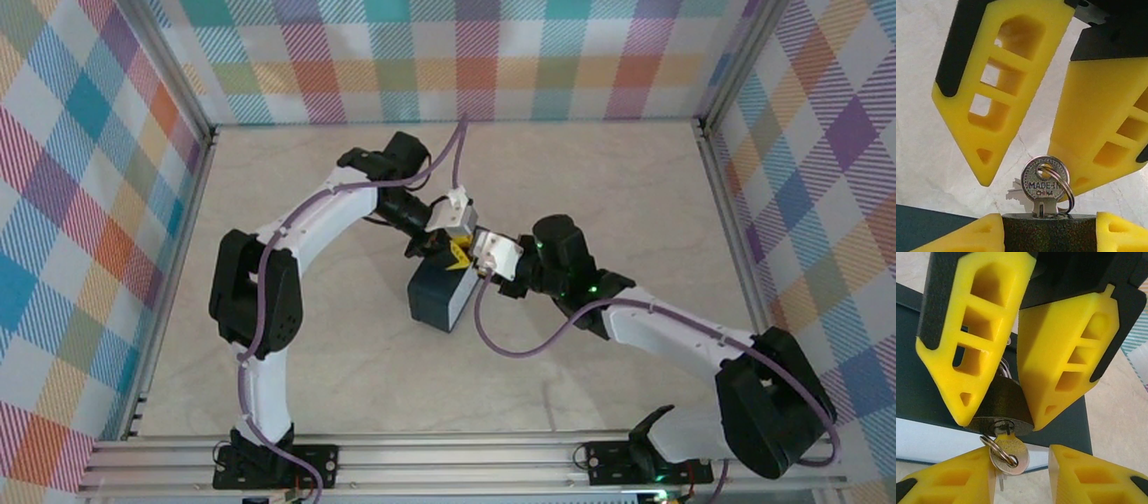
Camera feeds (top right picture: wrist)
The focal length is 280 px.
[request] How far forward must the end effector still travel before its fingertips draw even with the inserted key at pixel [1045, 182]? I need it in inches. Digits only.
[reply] 0.3
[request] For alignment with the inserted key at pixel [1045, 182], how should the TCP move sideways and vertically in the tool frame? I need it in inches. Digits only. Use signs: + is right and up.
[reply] (-0.1, +0.6)
